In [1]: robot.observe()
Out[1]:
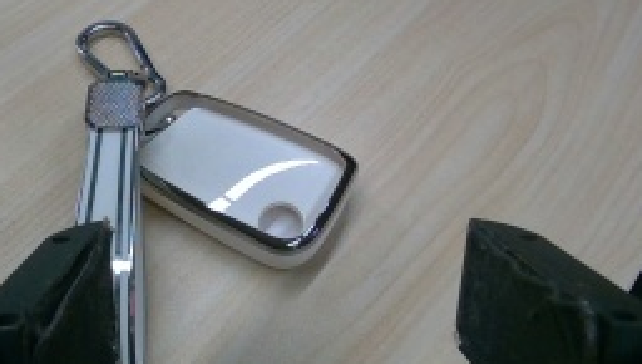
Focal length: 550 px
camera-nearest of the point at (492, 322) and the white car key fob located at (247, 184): The point at (492, 322).
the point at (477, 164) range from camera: 18.9cm.
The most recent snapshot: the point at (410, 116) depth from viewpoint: 19.6cm.
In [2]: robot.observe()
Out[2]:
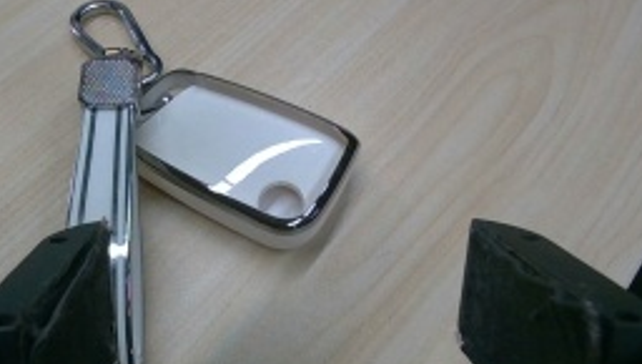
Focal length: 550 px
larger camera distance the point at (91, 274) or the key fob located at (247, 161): The key fob located at (247, 161).
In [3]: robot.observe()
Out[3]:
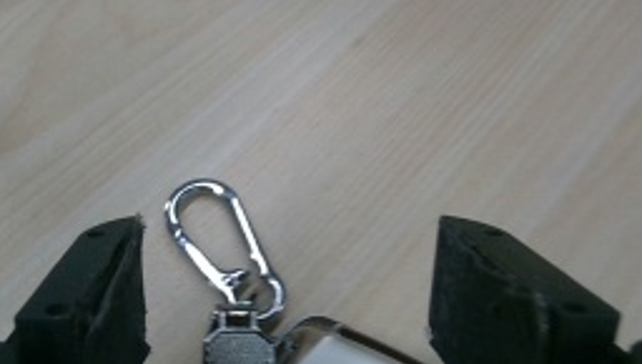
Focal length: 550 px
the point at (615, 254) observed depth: 17.1cm.
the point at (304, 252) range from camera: 15.6cm.
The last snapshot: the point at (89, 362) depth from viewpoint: 6.7cm.
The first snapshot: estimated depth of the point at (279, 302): 15.3cm.
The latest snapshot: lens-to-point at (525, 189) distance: 17.6cm.
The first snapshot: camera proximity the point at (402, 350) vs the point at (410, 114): The point at (402, 350).
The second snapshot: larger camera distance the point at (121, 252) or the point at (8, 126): The point at (8, 126).
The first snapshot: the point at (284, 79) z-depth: 19.7cm.
